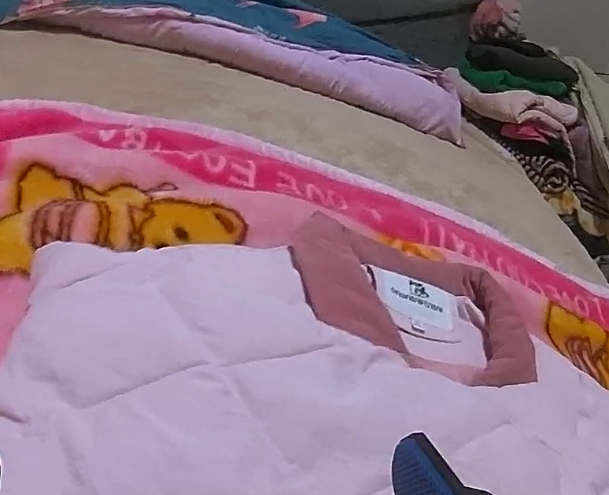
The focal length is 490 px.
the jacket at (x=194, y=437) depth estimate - 16.4 cm
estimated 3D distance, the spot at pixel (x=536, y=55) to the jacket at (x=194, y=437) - 196.3 cm
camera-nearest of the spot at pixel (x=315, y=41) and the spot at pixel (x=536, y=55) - the spot at pixel (x=315, y=41)
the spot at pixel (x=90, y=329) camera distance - 18.7 cm
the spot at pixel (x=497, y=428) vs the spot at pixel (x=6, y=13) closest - the spot at pixel (x=497, y=428)
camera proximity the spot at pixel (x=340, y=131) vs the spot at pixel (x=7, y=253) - the spot at pixel (x=7, y=253)
